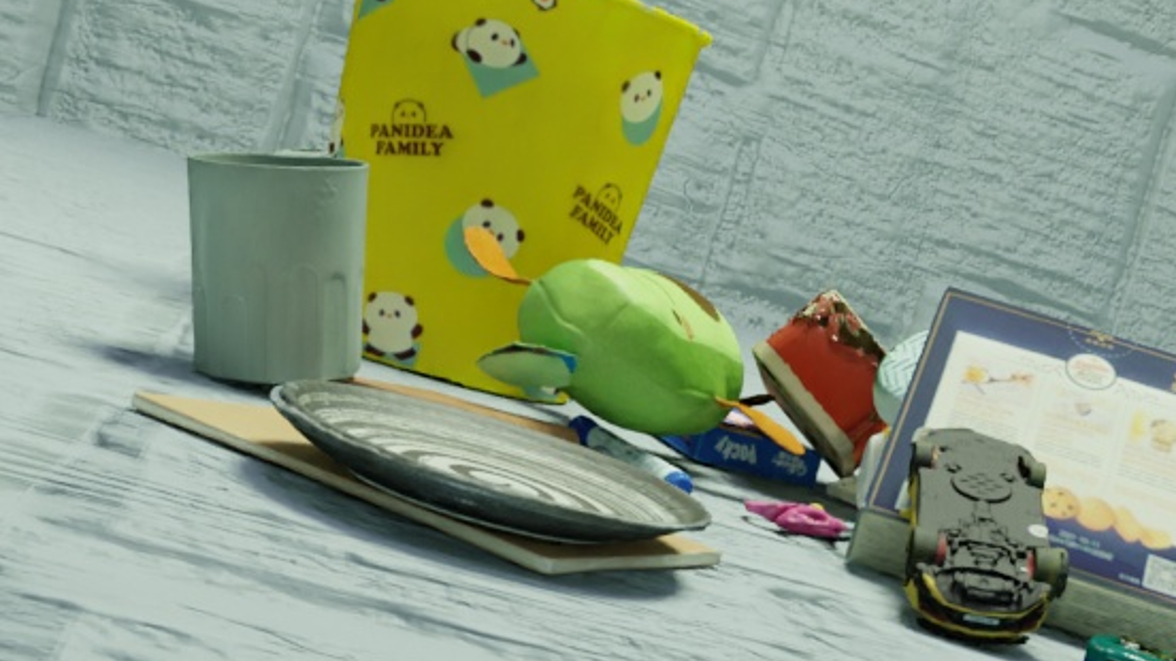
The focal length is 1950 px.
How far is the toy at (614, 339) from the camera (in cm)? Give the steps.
Endpoints: (476, 360), (807, 446)
Physical size: about 19.2 cm
Size in the image = sqrt((807 - 476)^2 + (446 - 360)^2) = 342 px
Distance from the camera = focal length * physical size / size in the image = 1950 * 19.2 / 342 = 109.5 cm
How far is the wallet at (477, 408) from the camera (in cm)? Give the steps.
Endpoints: (357, 378), (574, 434)
Physical size: about 11.4 cm
Size in the image = sqrt((574 - 357)^2 + (434 - 378)^2) = 224 px
Distance from the camera = focal length * physical size / size in the image = 1950 * 11.4 / 224 = 99.2 cm
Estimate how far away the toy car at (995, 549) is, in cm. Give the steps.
Endpoints: (983, 434), (983, 642)
Physical size: about 9.7 cm
Size in the image = 642 - 434 = 208 px
Distance from the camera = focal length * physical size / size in the image = 1950 * 9.7 / 208 = 90.9 cm
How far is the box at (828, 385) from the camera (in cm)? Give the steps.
Endpoints: (759, 342), (859, 465)
Physical size: about 9.9 cm
Size in the image = sqrt((859 - 759)^2 + (465 - 342)^2) = 159 px
Distance from the camera = focal length * physical size / size in the image = 1950 * 9.9 / 159 = 121.4 cm
